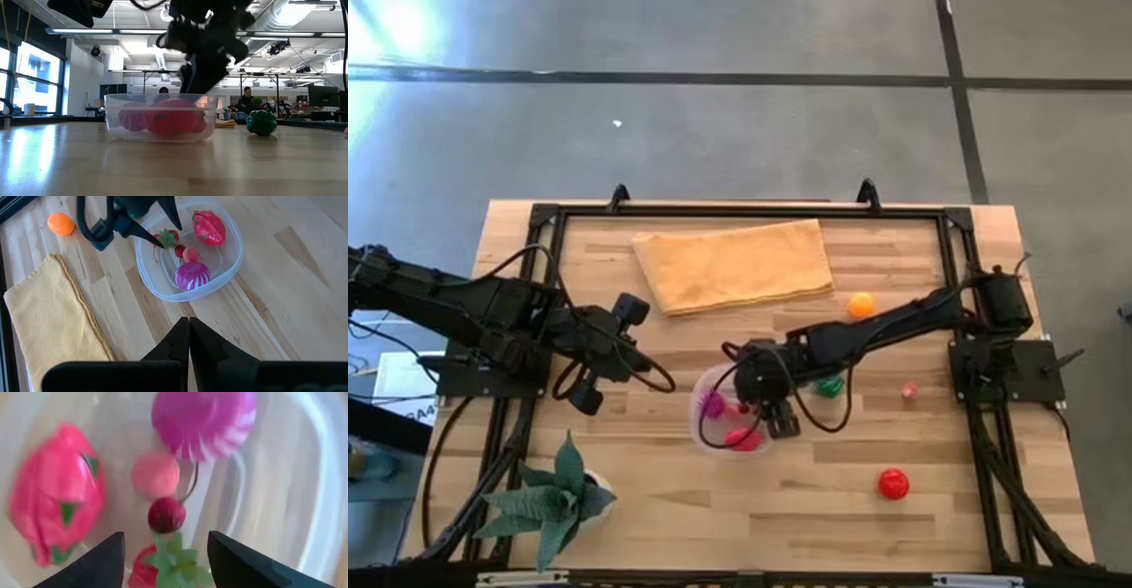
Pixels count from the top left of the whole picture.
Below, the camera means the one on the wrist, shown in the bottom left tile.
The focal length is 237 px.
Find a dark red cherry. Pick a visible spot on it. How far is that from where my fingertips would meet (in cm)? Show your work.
Where the fingertips would meet: pixel (167, 542), depth ≈ 10.9 cm
Dark red cherry: pixel (166, 515), depth ≈ 14.0 cm
Ahead = object depth − fingertip depth = 14.0 − 10.9 = 3.1 cm
Right of the fingertips ≈ 0.2 cm
Down from the fingertips ≈ -1.1 cm
Total distance = √(ahead² + right² + down²) = √(3.1² + 0.2² + (-1.1)²) = 3.3 cm
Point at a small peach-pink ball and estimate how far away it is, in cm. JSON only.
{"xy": [155, 473], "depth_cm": 14.9}
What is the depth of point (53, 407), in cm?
18.4
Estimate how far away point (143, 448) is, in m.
0.176
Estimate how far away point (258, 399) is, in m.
0.180
